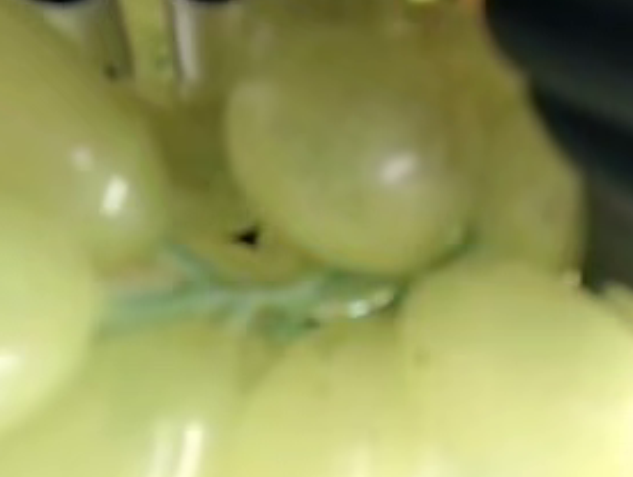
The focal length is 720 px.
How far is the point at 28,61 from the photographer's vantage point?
82 mm

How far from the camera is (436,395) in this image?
0.273 feet

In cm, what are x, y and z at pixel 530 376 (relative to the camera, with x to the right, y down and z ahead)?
(2.4, 1.6, 8.0)

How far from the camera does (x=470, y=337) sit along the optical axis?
8.3 cm

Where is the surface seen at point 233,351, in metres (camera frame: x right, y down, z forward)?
(-0.010, 0.014, 0.087)

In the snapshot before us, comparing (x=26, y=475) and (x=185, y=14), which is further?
(x=185, y=14)

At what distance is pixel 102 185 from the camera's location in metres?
0.080

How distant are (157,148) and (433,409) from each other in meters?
0.046

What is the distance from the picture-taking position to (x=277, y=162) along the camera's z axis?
0.087 meters

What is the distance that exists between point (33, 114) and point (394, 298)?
47 mm

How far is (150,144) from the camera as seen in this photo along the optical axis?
0.088 meters

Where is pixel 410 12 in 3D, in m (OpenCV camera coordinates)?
(0.012, -0.028, 0.096)

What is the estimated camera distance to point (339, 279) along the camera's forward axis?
0.092 m

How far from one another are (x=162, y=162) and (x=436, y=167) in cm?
3.3

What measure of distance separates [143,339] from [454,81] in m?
0.048

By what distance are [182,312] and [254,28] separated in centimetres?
3.7

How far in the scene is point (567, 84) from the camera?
69 mm

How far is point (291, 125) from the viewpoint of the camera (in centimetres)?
8.6

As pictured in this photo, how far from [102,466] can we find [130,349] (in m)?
0.014
